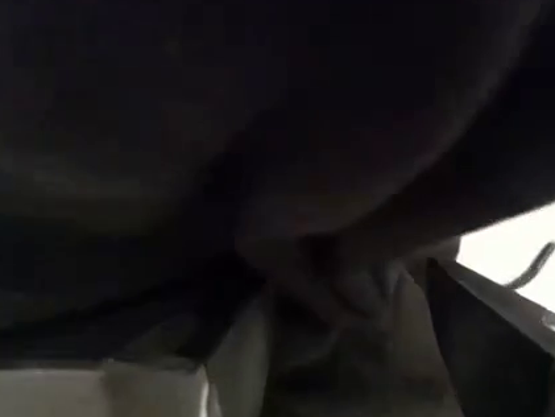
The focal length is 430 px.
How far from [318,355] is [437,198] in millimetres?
61

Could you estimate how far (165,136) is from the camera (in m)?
0.066

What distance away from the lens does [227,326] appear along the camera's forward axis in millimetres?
70

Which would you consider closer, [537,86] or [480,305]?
[537,86]

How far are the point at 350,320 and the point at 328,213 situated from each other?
0.139 ft

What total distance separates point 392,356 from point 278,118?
0.086 metres

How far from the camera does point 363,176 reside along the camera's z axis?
67 mm

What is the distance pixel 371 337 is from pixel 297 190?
0.062 metres

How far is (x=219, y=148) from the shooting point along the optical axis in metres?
0.068

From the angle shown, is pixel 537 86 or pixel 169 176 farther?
pixel 169 176

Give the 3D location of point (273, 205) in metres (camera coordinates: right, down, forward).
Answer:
(-0.001, -0.001, 0.074)

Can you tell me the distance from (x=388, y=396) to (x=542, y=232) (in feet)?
0.408

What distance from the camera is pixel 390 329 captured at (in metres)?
0.116

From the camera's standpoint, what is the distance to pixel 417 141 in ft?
0.196

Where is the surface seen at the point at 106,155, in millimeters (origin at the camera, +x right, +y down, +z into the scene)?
(-26, -8, 68)

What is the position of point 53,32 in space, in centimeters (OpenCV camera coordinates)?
(-2.7, -2.1, 5.3)

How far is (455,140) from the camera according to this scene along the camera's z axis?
0.061 metres

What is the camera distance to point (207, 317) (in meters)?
0.073

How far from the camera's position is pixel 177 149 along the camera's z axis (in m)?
0.068

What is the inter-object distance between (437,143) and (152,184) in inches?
1.81
